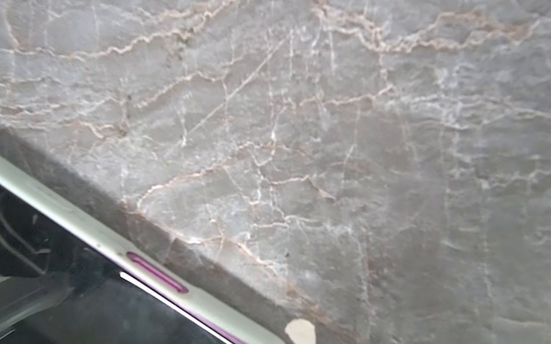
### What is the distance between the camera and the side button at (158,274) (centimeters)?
10.0 centimeters from the camera.

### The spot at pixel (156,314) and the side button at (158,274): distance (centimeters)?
About 1.2 centimeters apart.

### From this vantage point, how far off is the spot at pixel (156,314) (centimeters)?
Depth: 10.0 centimeters.

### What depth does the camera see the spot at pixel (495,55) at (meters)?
It's roughly 0.089 meters from the lens.

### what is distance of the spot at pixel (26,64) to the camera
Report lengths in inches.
That's 4.6 inches.

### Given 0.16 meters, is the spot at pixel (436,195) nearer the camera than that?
Yes.

